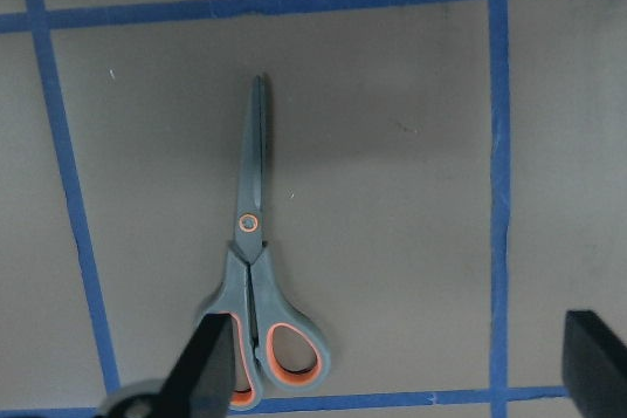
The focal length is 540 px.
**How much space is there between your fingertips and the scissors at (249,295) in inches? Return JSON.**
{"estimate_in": 6.8}

